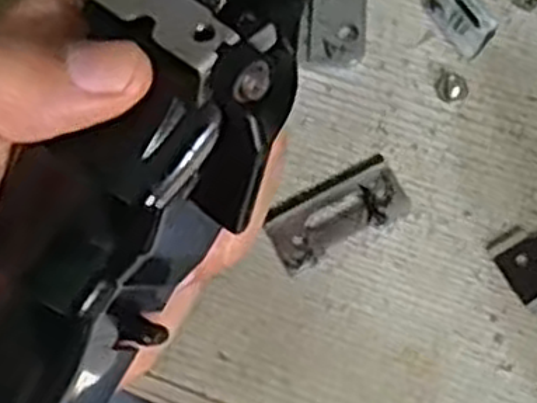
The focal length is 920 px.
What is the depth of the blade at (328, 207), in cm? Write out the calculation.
Endpoints: (272, 246), (399, 180)
Actual size ≈ 4.1 cm
Size in pixels = √((399 − 272)² + (246 − 180)²) = 143 px
Distance from the camera = focal length × actual size ÷ size in pixels = 920 × 4.1 ÷ 143 = 26.4 cm
